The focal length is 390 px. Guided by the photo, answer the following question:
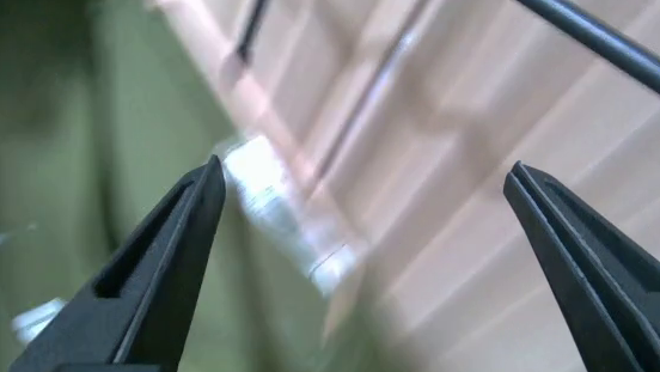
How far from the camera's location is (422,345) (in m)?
0.866

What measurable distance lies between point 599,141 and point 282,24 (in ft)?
1.854

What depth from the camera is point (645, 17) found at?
44.8 centimetres

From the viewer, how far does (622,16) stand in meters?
0.457

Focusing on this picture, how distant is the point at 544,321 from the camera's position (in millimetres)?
674

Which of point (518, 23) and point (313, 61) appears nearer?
point (518, 23)

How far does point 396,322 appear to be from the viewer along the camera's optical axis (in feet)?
2.892

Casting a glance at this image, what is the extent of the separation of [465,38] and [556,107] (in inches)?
6.36

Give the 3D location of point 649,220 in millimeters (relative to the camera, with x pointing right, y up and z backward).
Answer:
(447, -48, -525)

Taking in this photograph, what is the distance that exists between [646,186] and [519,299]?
285 mm

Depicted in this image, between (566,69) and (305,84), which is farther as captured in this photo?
(305,84)

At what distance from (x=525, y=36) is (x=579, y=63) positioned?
0.257 feet

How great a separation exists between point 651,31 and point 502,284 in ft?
1.458

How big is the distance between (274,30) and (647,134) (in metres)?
0.630

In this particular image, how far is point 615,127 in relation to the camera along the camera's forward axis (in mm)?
506

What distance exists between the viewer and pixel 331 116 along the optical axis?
2.493 ft

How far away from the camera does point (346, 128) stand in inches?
29.63

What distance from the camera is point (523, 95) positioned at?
554 millimetres

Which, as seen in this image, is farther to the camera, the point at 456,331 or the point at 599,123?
the point at 456,331

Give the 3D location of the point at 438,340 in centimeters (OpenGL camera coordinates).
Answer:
(23.6, -33.8, -83.5)

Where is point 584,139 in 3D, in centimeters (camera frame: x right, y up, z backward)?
(35.6, 6.5, -53.2)
